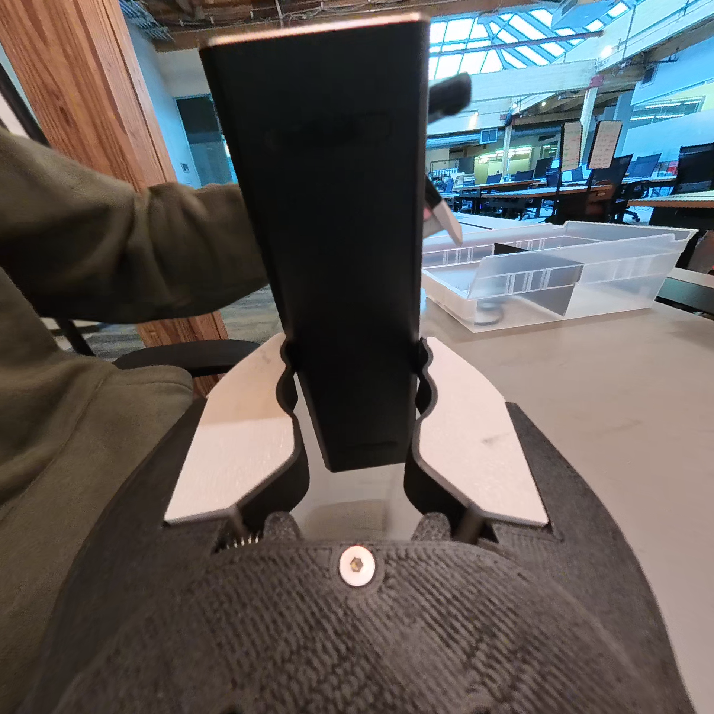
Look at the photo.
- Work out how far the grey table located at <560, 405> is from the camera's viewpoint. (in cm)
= 26
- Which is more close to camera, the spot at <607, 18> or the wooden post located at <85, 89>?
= wooden post located at <85, 89>
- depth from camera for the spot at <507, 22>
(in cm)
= 484
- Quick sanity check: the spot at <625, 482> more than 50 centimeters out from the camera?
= No.
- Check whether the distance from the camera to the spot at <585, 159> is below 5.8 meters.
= Yes.
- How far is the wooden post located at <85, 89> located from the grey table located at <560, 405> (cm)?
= 100
